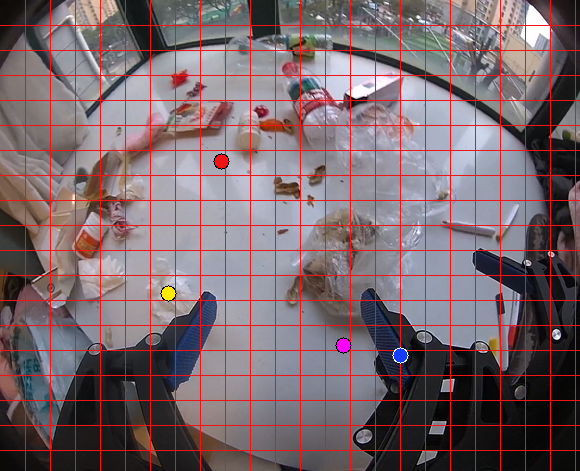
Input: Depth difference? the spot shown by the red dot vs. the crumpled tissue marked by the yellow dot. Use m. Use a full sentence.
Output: How much farther the spot shown by the red dot is than the crumpled tissue marked by the yellow dot from the camera: 0.075 meters.
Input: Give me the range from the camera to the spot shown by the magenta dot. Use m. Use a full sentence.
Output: The camera's distance to the spot shown by the magenta dot comes out to 0.209 meters.
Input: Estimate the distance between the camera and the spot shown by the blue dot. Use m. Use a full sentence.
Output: The spot shown by the blue dot appears at a camera distance of 0.067 meters.
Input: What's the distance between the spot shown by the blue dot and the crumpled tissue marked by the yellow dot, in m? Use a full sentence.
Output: The distance of the spot shown by the blue dot from the crumpled tissue marked by the yellow dot is about 0.238 meters.
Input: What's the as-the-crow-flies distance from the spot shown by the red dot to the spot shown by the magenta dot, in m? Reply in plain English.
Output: Straight-line distance, the spot shown by the red dot to the spot shown by the magenta dot: 0.284 meters.
